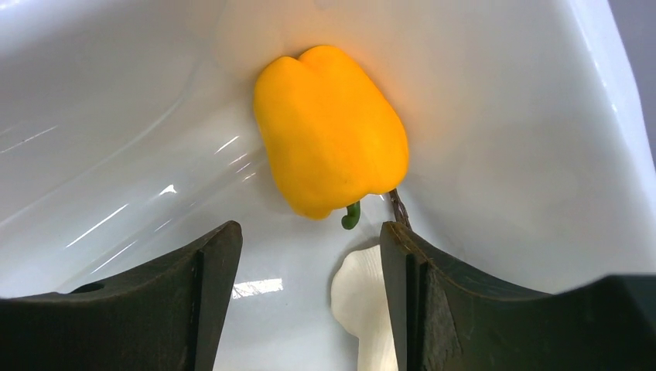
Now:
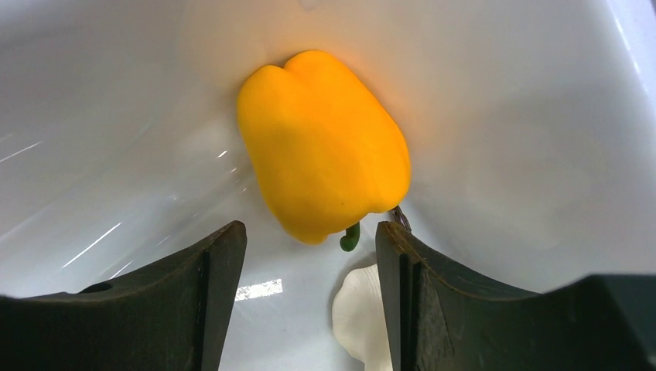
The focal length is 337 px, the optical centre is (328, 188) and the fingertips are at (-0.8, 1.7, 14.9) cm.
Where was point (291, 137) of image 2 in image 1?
[301, 123]
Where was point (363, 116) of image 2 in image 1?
[367, 106]
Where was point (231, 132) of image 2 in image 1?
[246, 118]
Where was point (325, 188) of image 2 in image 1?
[330, 168]
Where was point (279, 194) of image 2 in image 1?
[288, 174]
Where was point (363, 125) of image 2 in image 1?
[367, 115]
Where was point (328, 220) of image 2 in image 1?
[331, 197]
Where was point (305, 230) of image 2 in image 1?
[310, 205]
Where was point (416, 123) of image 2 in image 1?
[416, 115]
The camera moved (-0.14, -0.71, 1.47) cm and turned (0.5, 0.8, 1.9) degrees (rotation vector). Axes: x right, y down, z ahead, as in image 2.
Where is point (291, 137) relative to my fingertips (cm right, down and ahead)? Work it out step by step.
Same point in image 1: (301, 123)
Lens distortion: small
With the camera's turn undone = (301, 123) rotated by (-0.5, -0.8, -1.9) degrees = (294, 127)
Disparity in y = 127 - 137 = -10 px
Pixels from centre = 127 - 188 = -61 px
Depth = (focal length * move down - pixels from centre * move ahead) / disparity = (337 * (-0.71) - (-61) * 1.47) / (-10) = (-239.27 - (-89.67)) / (-10) = -149.6 / (-10) = 15.0 cm
Right of the camera = (x - centre x) * depth / focal length = (291 - 328) * 15.0 / 337 = -1.6 cm
Down from the camera = (y - centre y) * depth / focal length = (137 - 188) * 15.0 / 337 = -2.3 cm
Offset = (right, down, depth) - fingertips = (-1.6, -2.3, 15.0) - (-0.8, 1.7, 14.9) = (-0.8, -4.0, 0.1) cm
Between the fingers? no
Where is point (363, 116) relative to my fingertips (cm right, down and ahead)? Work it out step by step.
Same point in image 1: (367, 106)
Lens distortion: small
With the camera's turn undone = (367, 106) rotated by (-0.5, -0.8, -1.9) degrees = (359, 108)
Disparity in y = 108 - 116 = -8 px, too small to triangulate
Estimated depth ≈ 15.1 cm
Right of the camera = (x - centre x) * depth / focal length = (363 - 328) * 15.1 / 337 = 1.6 cm
Down from the camera = (y - centre y) * depth / focal length = (116 - 188) * 15.1 / 337 = -3.2 cm
Offset = (right, down, depth) - fingertips = (1.6, -3.2, 15.1) - (-0.8, 1.7, 14.9) = (2.4, -4.9, 0.2) cm
Between the fingers? no
